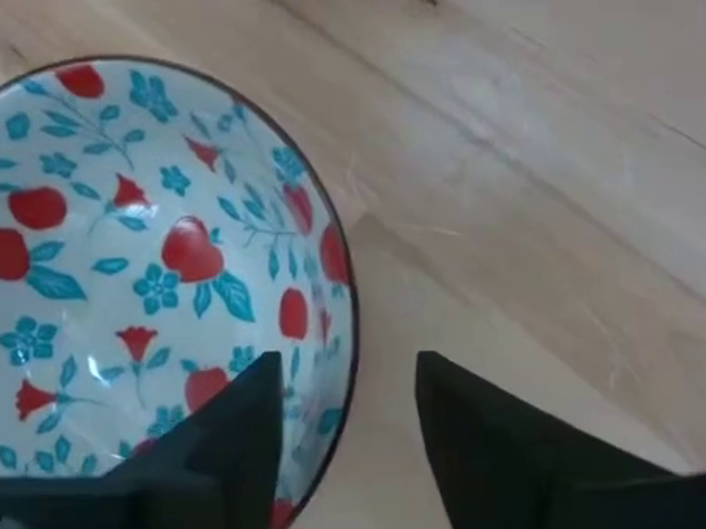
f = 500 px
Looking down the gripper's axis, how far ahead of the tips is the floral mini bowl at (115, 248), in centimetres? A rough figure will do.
Around 5 cm forward.
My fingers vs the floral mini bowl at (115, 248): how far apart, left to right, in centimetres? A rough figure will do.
Roughly 7 cm to the left.
